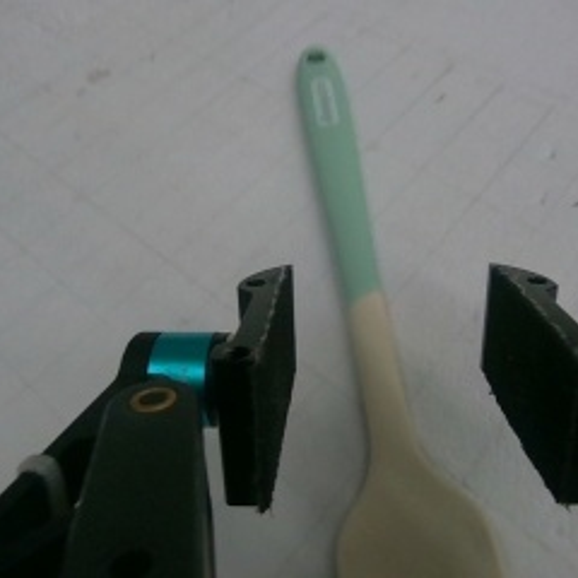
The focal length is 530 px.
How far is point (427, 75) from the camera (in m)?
0.184
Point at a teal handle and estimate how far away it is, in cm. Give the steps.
Position in the image: (328, 124)
Edges: (317, 178), (359, 169)
Apparent span = √((359 - 317)² + (178 - 169)²) = 43 px
True span ≈ 1.3 cm
Distance = focal length × true span / apparent span = 530 × 1.3 / 43 = 16.0 cm
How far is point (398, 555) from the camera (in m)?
0.107
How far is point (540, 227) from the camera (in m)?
0.148
